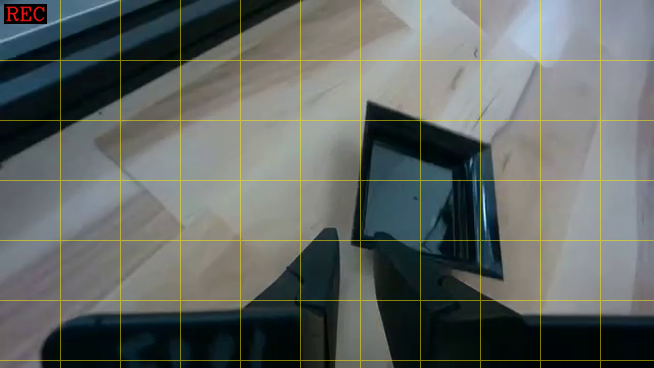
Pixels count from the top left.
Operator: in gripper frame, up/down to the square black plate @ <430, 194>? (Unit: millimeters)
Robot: up 4 millimetres
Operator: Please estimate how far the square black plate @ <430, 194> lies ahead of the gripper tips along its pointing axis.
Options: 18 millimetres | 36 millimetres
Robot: 36 millimetres
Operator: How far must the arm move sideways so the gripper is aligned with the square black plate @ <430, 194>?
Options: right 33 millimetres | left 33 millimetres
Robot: right 33 millimetres
